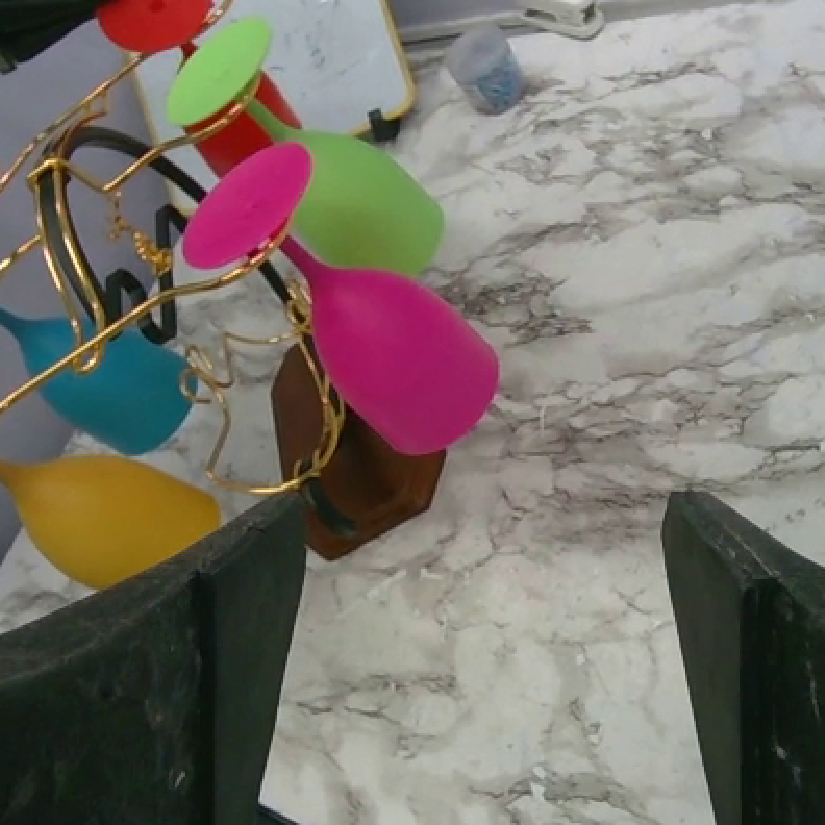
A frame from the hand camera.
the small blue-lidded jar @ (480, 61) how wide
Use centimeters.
5.5 centimeters
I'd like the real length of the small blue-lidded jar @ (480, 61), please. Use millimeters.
83 millimeters
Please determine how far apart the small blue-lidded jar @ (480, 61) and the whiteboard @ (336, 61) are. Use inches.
6.5 inches
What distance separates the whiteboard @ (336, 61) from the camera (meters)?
0.805 meters
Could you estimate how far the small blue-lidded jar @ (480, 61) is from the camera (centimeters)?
73.3 centimeters
